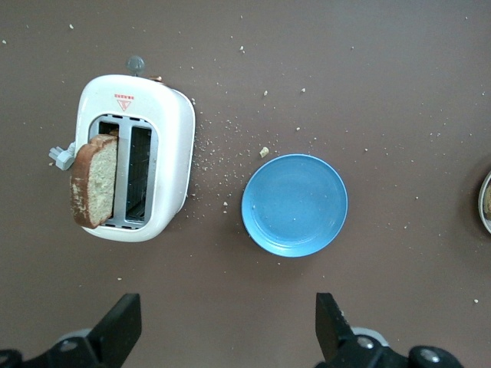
(1) What sign is the toaster's horizontal offset from centre if leftward counts as positive, positive or negative?
Solution: positive
(2) Of left or right, which half of the picture contains the toaster?
Solution: left
